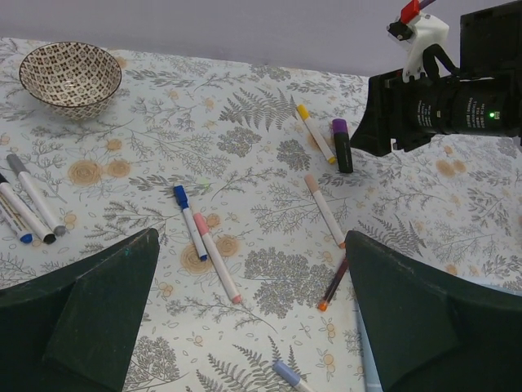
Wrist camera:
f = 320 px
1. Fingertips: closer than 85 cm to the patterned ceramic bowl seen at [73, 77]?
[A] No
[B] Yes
B
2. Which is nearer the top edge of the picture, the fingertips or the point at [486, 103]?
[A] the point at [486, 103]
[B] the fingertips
A
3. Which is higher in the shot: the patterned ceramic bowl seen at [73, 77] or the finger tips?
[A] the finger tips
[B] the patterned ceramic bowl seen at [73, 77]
B
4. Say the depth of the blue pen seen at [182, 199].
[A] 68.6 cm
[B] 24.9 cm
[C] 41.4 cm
C
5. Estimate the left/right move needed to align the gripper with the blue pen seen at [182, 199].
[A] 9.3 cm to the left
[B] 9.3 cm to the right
A
